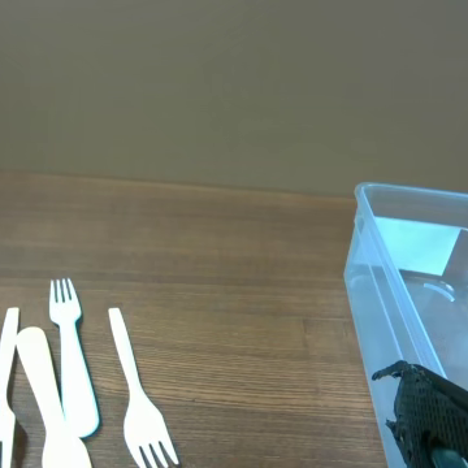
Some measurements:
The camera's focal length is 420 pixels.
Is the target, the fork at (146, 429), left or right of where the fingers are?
left
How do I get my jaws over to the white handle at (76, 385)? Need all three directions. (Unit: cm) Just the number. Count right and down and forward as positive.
-8.4, +15.0, +14.6
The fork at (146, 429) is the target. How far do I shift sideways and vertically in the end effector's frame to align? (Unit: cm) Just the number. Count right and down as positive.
-3.2, +15.8
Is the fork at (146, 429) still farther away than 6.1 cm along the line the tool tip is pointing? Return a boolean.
True
